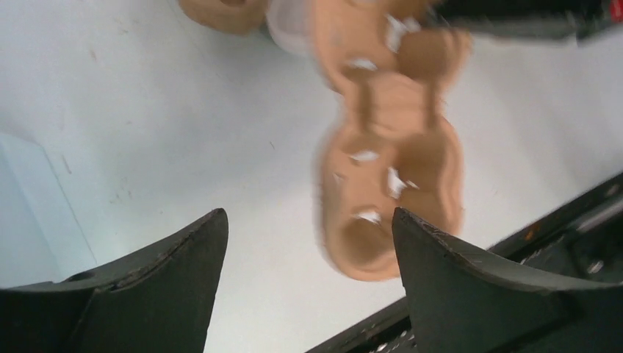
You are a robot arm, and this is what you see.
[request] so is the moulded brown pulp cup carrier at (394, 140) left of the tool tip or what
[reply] No
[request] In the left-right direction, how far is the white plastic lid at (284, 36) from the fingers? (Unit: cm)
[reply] It comes to 3.3 cm to the left.
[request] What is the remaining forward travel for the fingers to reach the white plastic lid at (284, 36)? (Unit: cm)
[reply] Around 30.6 cm forward.
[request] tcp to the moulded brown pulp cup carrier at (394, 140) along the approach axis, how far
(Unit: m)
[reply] 0.060 m from the fingertips.
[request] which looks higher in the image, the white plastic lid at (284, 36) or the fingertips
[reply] The white plastic lid at (284, 36) is higher in the image.
